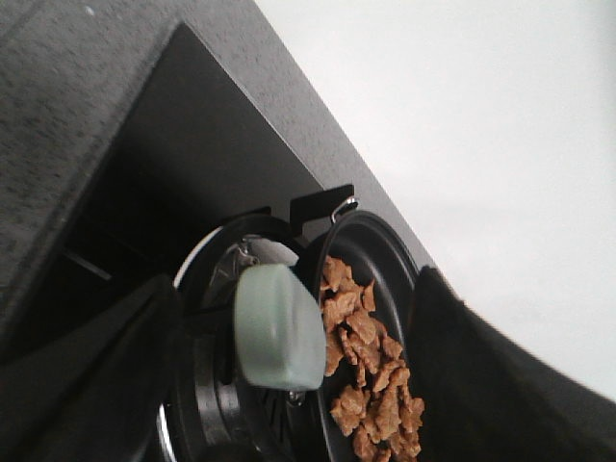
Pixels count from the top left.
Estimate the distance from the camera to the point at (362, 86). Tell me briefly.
Somewhere near 44.7 centimetres.

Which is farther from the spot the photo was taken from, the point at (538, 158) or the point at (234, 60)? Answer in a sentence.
The point at (538, 158), it's more distant.

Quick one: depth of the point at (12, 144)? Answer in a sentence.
It's roughly 19.5 centimetres from the lens.

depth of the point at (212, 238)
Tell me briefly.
Approximately 26.5 centimetres.

